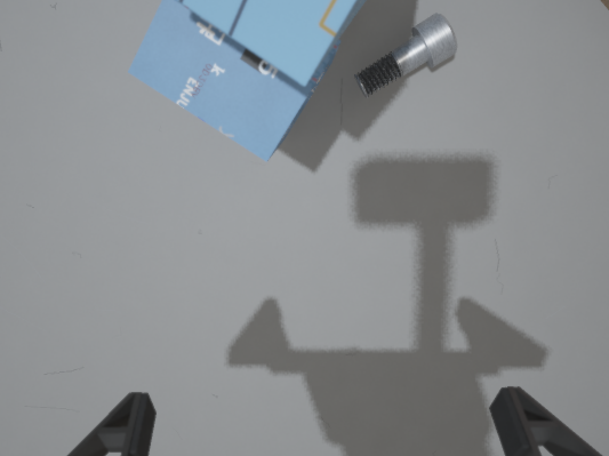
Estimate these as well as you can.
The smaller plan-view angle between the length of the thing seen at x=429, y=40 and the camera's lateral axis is 30 degrees.
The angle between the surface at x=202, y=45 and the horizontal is 0 degrees.
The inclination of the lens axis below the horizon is 75 degrees.
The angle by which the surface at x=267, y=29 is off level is 24 degrees.
